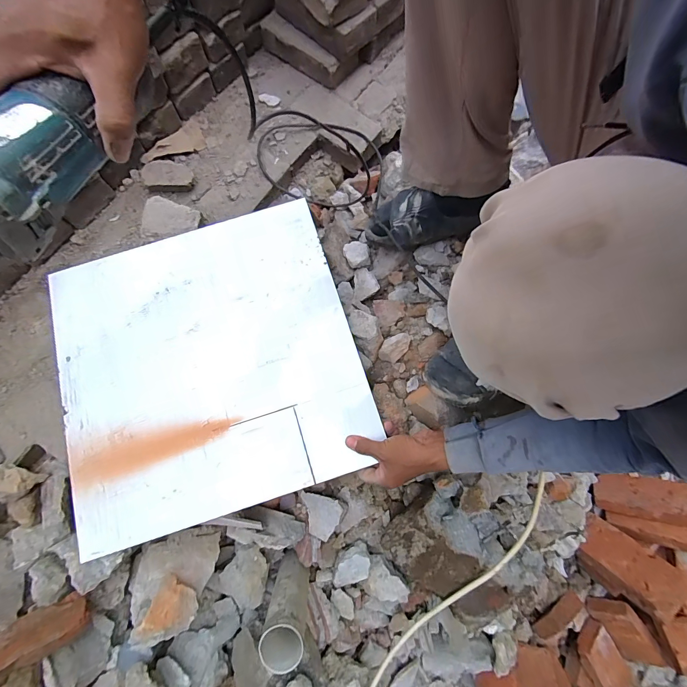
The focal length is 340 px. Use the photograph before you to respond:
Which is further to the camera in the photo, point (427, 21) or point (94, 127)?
point (427, 21)

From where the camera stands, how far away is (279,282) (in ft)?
2.025

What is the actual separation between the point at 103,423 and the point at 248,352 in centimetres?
26.7

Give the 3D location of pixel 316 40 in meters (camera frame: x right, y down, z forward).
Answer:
(-0.062, -0.687, 0.773)

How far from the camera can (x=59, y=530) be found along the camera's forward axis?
59.2cm

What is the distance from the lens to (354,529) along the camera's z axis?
2.259 ft

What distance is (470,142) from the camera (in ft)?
1.670

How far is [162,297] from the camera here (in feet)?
2.043

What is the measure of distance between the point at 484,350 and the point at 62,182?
0.308 metres

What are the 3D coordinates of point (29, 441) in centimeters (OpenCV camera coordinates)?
(-58.7, 18.4, 63.5)

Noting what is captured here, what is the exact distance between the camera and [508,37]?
36.9 centimetres

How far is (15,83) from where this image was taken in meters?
0.233

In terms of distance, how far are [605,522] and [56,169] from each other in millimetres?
1195

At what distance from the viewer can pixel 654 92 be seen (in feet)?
0.650

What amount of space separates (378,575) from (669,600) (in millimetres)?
611

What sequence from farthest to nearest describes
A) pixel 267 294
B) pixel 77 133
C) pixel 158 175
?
pixel 158 175
pixel 267 294
pixel 77 133

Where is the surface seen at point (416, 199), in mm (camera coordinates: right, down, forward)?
(131, -258, 610)

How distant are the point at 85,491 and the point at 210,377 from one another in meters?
0.263

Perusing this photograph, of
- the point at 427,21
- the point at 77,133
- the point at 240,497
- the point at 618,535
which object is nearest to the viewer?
the point at 77,133

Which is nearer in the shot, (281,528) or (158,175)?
(281,528)

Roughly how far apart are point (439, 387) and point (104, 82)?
546 mm

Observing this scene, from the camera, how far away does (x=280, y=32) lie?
0.799 m

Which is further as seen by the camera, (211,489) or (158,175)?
(158,175)
